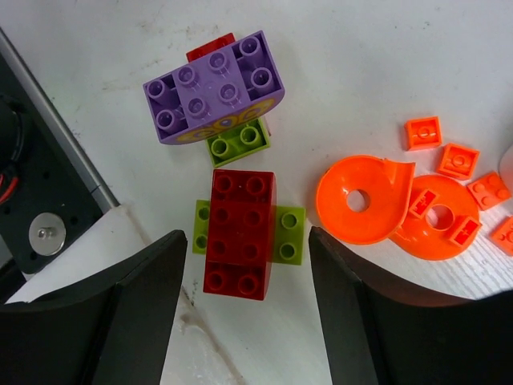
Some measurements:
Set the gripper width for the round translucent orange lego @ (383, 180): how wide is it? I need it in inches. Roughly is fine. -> 2 in
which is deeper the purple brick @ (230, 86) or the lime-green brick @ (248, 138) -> the lime-green brick
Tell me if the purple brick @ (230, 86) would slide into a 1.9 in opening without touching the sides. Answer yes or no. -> yes
